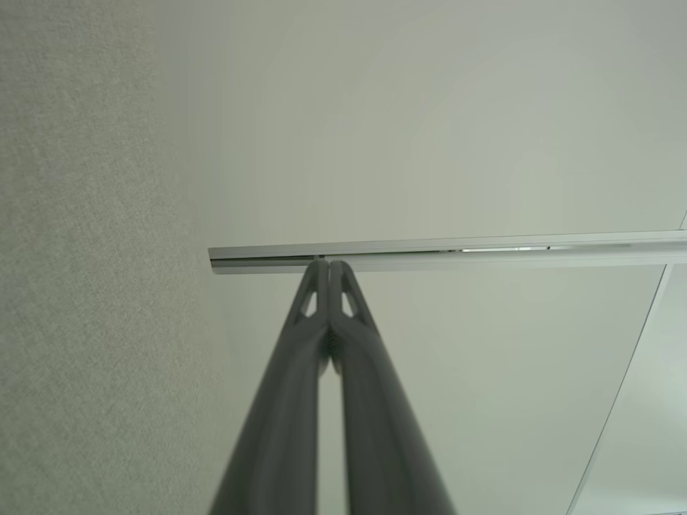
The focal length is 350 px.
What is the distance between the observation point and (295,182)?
2.214ft

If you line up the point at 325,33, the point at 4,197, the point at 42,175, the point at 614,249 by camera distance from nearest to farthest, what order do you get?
the point at 4,197, the point at 42,175, the point at 325,33, the point at 614,249

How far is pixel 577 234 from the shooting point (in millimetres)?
735

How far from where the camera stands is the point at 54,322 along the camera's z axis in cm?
18.0

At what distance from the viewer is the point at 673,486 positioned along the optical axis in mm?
1091

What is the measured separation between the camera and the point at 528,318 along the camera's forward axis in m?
0.832

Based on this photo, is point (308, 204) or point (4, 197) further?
point (308, 204)

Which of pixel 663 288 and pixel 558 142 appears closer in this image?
pixel 558 142

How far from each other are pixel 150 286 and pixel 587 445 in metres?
1.243

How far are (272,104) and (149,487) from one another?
57.0 cm

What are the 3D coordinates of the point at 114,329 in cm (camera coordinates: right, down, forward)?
(-15.1, 4.7, 22.6)

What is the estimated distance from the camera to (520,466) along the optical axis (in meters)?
1.051

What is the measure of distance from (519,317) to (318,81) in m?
0.685

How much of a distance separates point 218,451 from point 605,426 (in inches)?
42.68

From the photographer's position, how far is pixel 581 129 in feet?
2.101

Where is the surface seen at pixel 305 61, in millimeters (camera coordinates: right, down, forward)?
(-65, -335, 583)

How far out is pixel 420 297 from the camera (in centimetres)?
80.5

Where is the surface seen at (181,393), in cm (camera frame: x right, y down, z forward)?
(-14.5, 12.2, 31.3)

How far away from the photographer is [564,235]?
0.734 m

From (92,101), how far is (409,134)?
0.526m

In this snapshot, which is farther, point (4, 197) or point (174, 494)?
point (174, 494)

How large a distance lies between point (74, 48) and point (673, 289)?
3.665 feet

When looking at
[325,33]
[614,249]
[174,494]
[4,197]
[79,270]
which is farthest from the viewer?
[614,249]
